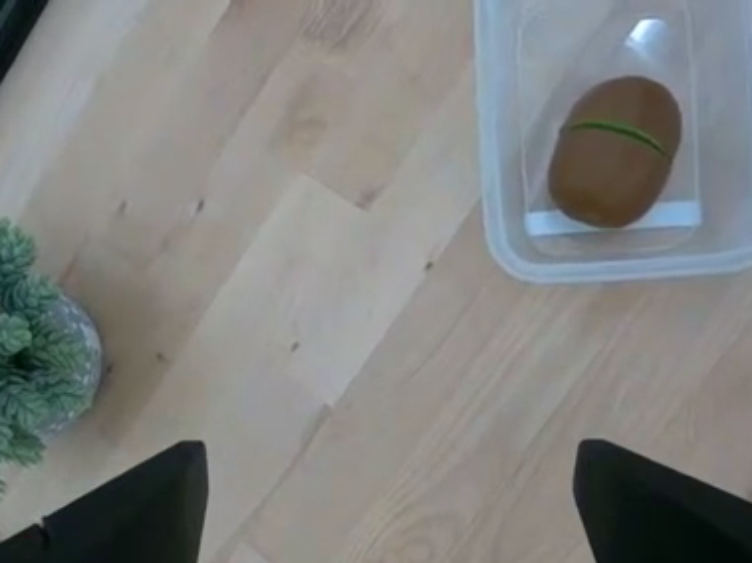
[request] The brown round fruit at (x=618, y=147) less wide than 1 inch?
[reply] Nope.
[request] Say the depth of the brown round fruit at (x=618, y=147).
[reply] 27.3 centimeters.
